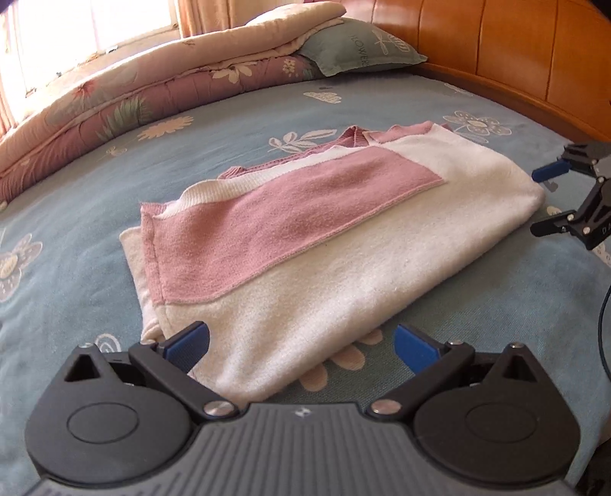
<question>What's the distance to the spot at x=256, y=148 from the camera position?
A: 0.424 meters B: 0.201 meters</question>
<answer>A</answer>
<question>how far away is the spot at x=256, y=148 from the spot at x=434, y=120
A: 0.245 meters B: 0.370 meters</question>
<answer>B</answer>
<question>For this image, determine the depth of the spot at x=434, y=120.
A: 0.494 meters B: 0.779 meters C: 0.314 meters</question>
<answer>A</answer>
